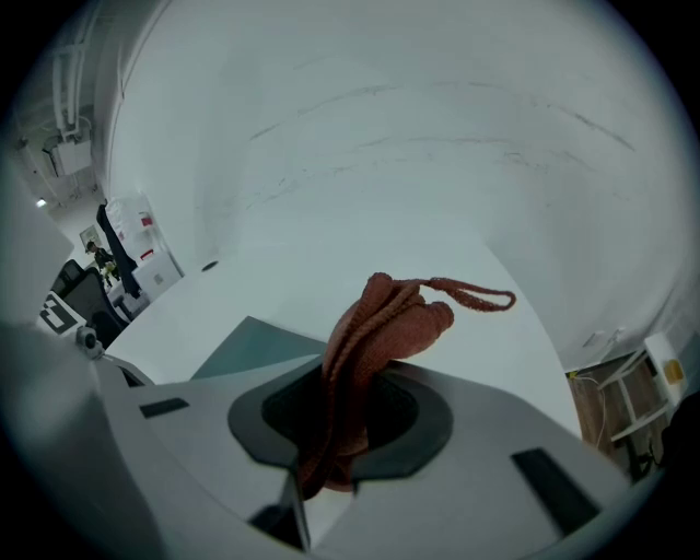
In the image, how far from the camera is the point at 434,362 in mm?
137

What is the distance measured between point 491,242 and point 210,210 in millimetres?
856

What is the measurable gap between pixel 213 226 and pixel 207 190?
0.141 metres

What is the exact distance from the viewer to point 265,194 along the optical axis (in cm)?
38.8

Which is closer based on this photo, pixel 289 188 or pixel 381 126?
pixel 381 126

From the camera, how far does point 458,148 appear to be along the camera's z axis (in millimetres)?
220

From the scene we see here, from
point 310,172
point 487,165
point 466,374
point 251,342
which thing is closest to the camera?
point 466,374

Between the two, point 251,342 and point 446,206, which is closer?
point 251,342

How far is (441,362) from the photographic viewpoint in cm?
13.6

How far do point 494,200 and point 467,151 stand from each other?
4.27 inches

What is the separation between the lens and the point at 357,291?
0.793 ft

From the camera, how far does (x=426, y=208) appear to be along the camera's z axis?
0.990 feet

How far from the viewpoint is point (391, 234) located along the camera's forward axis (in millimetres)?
357

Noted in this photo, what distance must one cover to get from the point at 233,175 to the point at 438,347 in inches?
23.74

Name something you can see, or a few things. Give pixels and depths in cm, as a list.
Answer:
- cloth (378,350): 7.4 cm
- notebook (253,348): 17.2 cm

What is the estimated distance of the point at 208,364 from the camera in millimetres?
154

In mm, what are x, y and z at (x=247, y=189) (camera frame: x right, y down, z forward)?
(-286, -240, 394)

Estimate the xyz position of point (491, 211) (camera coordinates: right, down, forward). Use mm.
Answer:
(283, -126, 258)
